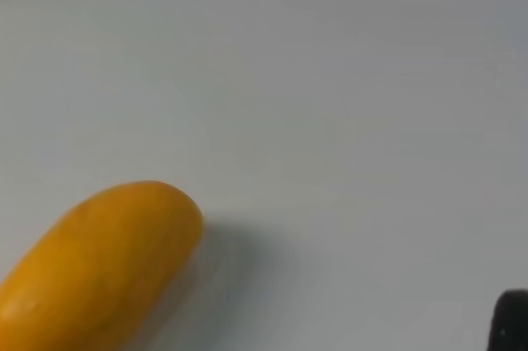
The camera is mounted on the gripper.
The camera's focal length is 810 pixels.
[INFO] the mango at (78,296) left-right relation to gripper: left
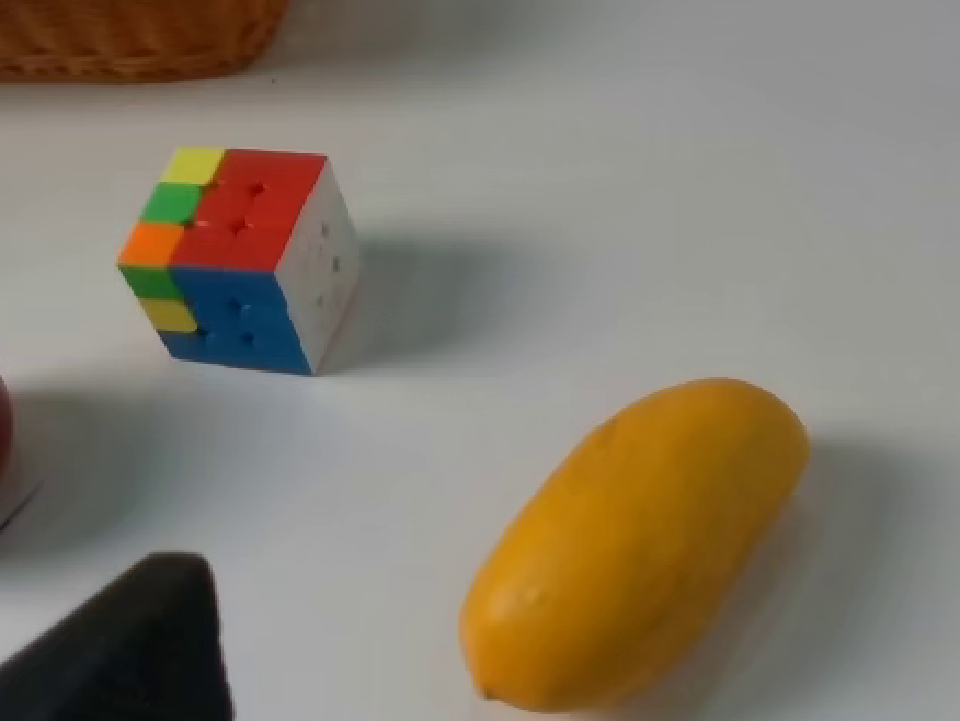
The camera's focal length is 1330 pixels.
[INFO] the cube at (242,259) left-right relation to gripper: left
